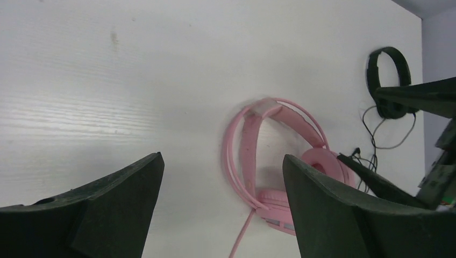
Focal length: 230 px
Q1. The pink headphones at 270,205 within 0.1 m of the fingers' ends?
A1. No

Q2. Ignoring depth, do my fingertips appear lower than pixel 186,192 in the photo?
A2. No

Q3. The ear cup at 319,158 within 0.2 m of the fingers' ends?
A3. No

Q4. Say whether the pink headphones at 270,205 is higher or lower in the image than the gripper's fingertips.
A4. Lower

